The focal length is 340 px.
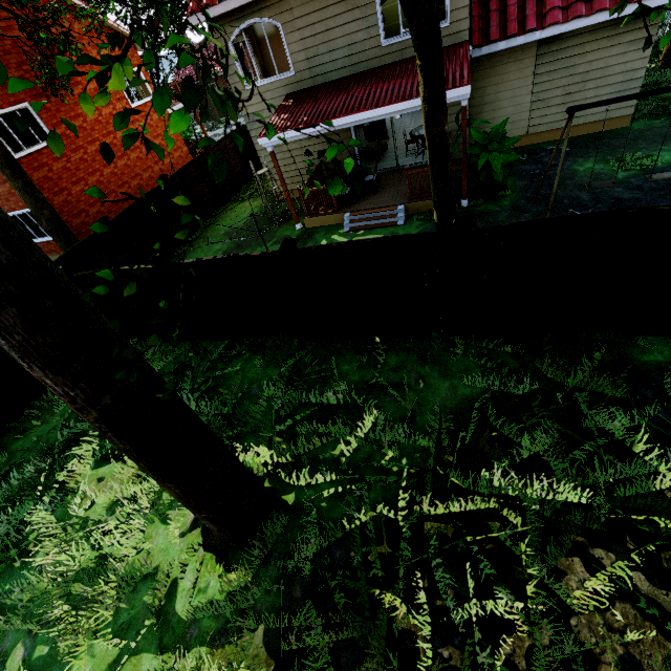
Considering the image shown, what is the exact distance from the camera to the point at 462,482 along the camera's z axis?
489 centimetres

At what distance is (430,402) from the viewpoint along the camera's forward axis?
5938mm

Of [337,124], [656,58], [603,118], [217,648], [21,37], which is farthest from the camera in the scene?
[656,58]

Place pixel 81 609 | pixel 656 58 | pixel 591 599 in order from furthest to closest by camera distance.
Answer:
pixel 656 58
pixel 81 609
pixel 591 599

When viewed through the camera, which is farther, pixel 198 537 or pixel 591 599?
pixel 198 537

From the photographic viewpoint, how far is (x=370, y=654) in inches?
151

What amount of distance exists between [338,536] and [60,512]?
5500 mm

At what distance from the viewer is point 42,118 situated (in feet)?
44.6

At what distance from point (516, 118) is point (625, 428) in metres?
11.5

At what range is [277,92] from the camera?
11969 millimetres

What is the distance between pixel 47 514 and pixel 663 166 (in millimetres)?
16590

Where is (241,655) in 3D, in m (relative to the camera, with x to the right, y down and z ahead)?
(-1.16, 3.96, 4.14)

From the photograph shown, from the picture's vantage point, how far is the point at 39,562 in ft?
17.6

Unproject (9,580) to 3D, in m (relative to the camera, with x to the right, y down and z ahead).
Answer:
(-5.48, 4.12, 5.65)

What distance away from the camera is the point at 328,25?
10320 millimetres

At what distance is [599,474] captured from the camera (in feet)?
14.6

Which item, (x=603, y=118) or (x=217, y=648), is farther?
(x=603, y=118)

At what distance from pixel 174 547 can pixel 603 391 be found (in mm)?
7189

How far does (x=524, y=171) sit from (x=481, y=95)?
10.4ft

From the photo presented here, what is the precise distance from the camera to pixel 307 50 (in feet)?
35.8

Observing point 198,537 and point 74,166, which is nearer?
point 198,537

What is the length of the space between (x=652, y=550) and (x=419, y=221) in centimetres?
893

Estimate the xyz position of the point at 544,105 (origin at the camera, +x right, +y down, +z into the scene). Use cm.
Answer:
(705, -775, 1130)
